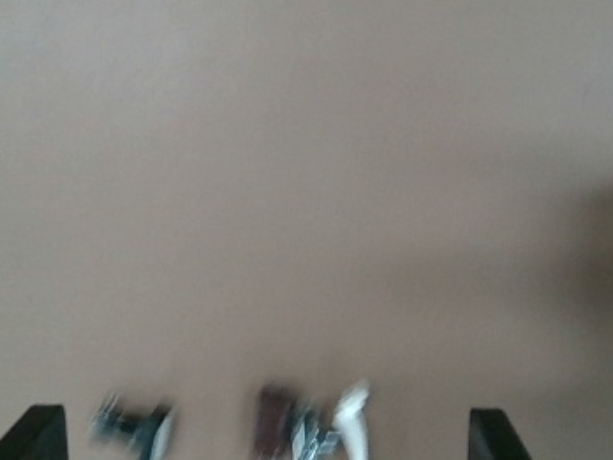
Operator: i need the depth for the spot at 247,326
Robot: 590 mm
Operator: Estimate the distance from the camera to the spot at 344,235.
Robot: 571 mm
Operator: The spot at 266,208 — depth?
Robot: 569 mm
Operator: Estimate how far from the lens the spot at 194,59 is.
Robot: 547 mm
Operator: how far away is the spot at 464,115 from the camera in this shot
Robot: 548 mm
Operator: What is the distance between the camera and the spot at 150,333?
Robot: 594 mm
